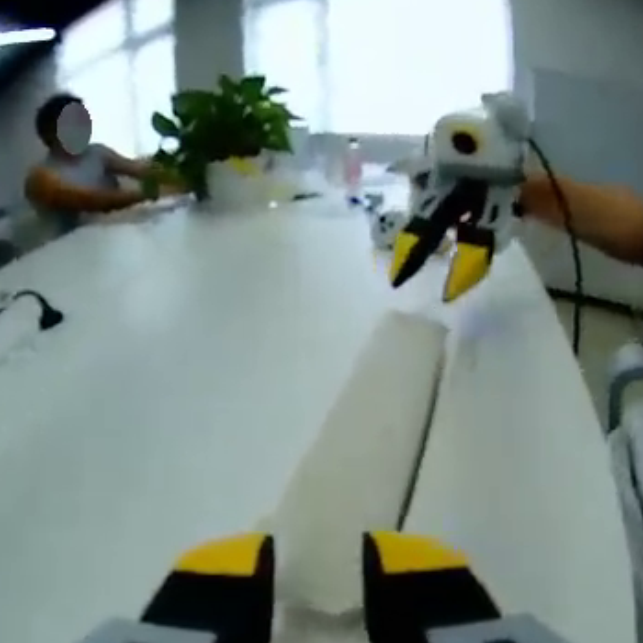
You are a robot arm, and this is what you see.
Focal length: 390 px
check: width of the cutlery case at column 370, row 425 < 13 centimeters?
Yes
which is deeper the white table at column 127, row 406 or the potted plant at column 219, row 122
Between the white table at column 127, row 406 and the potted plant at column 219, row 122, the more distant from the lens is the potted plant.
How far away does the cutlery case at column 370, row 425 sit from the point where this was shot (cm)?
The distance from the camera to the cutlery case at column 370, row 425 is 22.8 centimeters.
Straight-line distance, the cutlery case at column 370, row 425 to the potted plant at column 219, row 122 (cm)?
Going straight from the cutlery case at column 370, row 425 to the potted plant at column 219, row 122 covers 90.2 centimeters.
